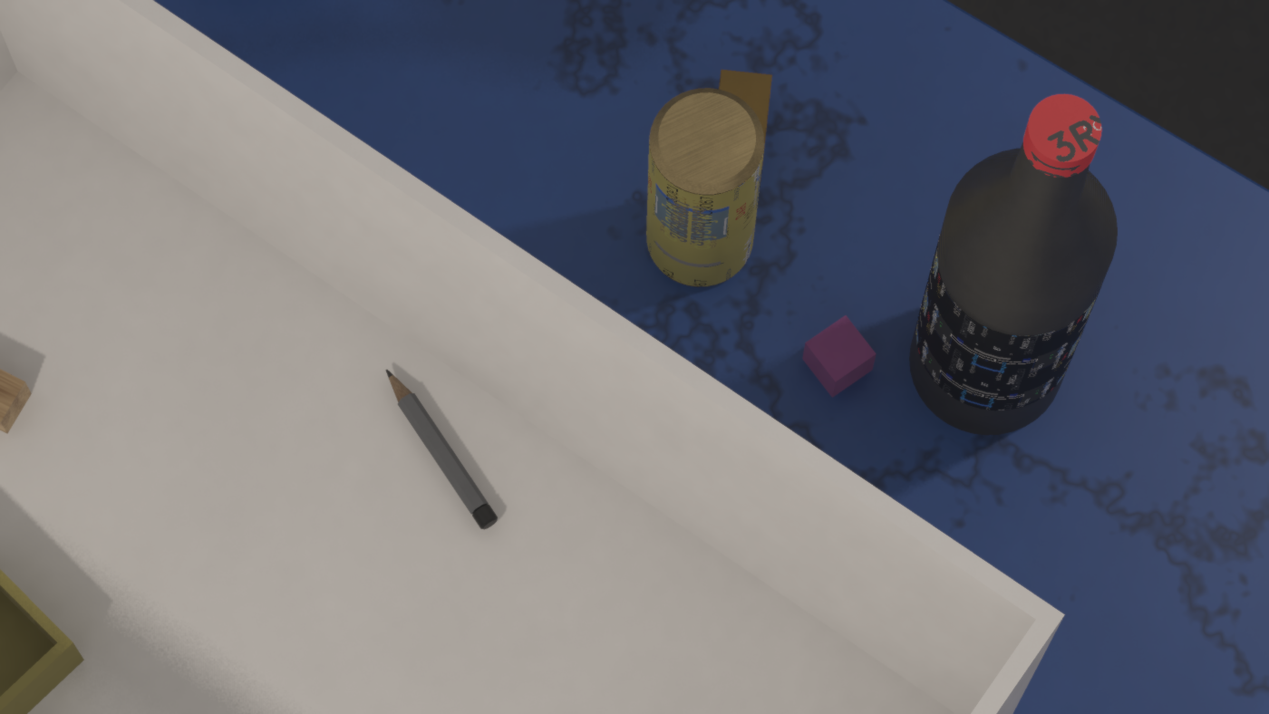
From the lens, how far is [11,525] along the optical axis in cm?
162.4

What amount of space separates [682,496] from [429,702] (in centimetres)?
15.6

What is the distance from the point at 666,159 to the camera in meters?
1.546

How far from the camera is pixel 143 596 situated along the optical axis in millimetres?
1614

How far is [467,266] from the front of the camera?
148.3 centimetres

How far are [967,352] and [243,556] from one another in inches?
14.27

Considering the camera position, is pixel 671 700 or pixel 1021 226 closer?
pixel 1021 226

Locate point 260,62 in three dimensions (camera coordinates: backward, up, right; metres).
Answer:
(-1.705, 0.149, -0.189)

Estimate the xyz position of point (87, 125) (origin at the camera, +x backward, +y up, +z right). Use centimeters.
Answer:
(-169.0, 11.6, -27.4)

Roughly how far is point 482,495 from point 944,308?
251 millimetres

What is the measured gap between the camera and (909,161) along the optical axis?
1.691 metres

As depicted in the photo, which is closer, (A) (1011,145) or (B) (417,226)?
(B) (417,226)

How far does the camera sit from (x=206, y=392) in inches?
64.81

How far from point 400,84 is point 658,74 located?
13.1cm

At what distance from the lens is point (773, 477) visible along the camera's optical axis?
1458 mm

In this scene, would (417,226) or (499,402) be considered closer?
(417,226)

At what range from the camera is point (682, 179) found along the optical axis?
5.065ft
